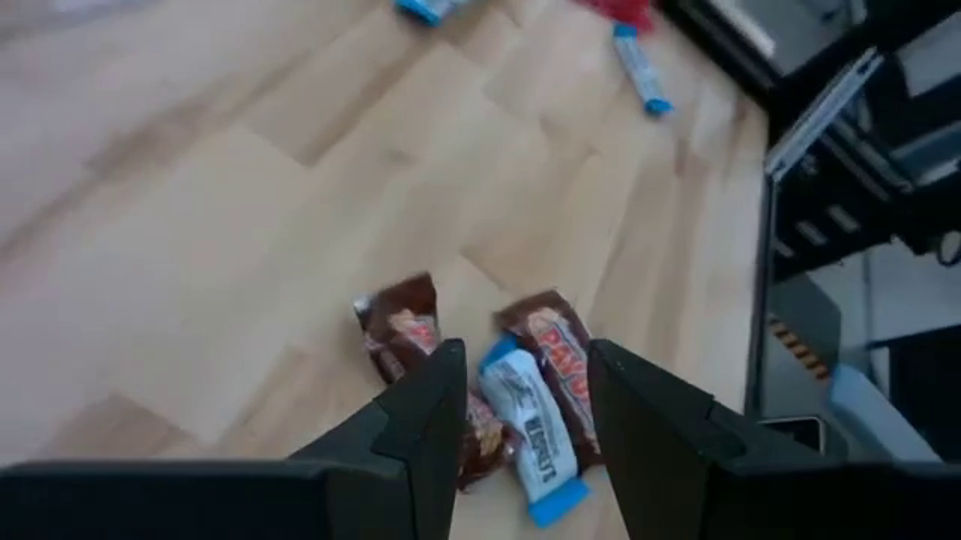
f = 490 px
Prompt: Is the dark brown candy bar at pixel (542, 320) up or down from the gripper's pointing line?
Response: Move down.

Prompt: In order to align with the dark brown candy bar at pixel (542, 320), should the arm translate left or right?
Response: Right, I think.

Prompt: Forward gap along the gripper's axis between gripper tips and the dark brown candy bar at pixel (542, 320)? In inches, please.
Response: Roughly 5.5 in.

